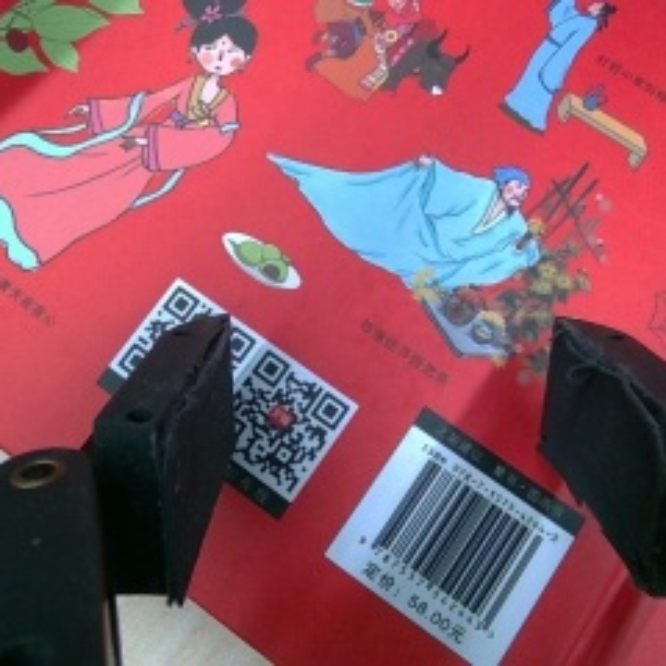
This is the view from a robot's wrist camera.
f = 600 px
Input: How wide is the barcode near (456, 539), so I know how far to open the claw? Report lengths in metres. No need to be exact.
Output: 0.02
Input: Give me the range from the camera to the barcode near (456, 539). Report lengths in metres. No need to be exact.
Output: 0.10
